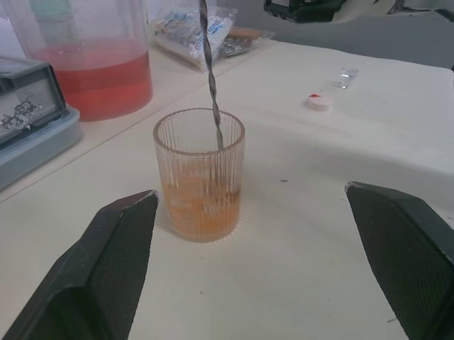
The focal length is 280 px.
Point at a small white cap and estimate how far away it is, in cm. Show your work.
Position in the image: (319, 103)
Edge pixels: (307, 101), (331, 104)
Size in the image = sqrt((331 - 307)^2 + (104 - 101)^2) = 24 px
True size ≈ 3.7 cm
Distance from the camera = focal length * true size / size in the image = 280 * 3.7 / 24 = 43.2 cm
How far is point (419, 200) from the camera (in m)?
0.073
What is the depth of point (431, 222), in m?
0.065
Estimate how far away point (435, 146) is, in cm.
34.6
